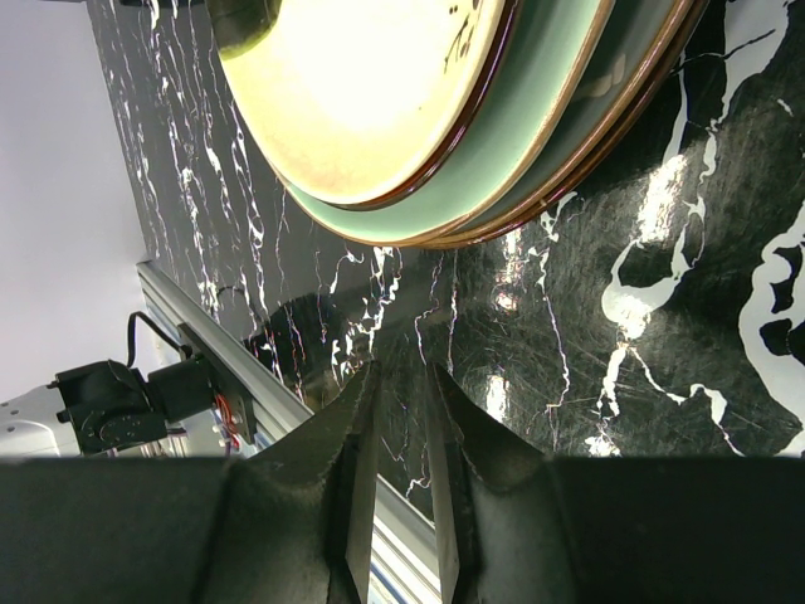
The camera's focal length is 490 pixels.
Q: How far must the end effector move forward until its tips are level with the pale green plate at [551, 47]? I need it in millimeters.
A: 25 millimeters.
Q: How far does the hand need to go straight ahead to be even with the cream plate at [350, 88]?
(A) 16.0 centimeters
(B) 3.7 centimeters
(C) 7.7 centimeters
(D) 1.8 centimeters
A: C
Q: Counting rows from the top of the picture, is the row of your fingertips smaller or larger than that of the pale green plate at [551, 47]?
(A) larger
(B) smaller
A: A
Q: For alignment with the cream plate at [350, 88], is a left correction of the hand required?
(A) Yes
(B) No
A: A
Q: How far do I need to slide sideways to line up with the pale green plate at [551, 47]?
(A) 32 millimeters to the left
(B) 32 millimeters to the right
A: B
